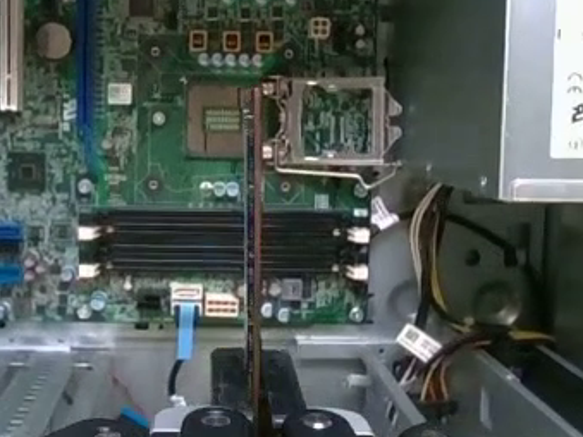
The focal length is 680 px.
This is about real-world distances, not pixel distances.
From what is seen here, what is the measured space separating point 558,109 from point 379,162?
0.122 meters

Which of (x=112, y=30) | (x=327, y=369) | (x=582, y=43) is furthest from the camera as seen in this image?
(x=327, y=369)

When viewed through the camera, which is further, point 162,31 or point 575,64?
point 162,31

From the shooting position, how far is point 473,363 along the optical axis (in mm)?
378

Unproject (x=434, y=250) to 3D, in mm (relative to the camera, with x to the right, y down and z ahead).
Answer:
(82, 18, 412)

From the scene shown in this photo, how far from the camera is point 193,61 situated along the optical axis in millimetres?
373

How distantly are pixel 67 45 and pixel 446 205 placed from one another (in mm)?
232

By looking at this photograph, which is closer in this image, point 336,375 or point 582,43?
point 582,43

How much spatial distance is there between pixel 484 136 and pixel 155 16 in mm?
195

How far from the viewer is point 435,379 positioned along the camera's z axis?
0.399 meters

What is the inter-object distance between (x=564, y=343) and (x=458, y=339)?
66 millimetres

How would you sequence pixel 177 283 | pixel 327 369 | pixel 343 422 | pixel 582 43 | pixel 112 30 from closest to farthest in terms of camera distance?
pixel 343 422 < pixel 582 43 < pixel 112 30 < pixel 177 283 < pixel 327 369

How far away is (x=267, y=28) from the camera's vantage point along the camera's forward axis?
1.230 ft

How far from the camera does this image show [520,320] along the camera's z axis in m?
0.433

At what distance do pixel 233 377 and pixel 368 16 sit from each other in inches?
11.03

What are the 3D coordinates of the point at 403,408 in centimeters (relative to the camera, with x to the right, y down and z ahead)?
(5.2, 8.9, 33.8)

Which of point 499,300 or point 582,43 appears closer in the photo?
point 582,43

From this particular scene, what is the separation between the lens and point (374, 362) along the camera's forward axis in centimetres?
39.4

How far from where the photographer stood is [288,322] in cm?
41.1

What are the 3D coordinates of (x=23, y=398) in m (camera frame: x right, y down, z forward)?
(-0.133, 0.089, 0.331)

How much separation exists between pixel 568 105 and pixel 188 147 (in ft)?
0.653

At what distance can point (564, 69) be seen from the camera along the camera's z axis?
0.255 m

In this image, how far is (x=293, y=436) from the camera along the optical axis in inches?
4.63
